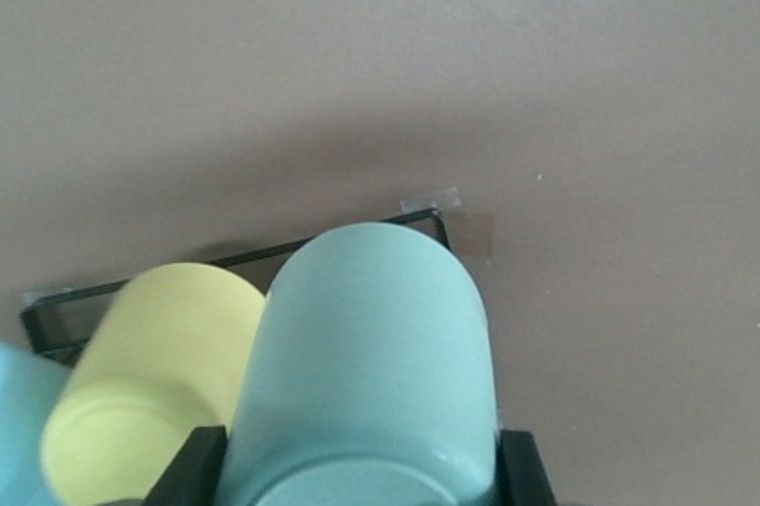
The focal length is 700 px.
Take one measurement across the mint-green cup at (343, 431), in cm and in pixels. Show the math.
Real span ≈ 5.3 cm
Edge pixels: (233, 431), (496, 431)
Apparent span = 496 - 233 = 263 px
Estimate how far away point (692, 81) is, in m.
0.348
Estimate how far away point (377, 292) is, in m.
0.168
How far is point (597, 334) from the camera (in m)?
0.380
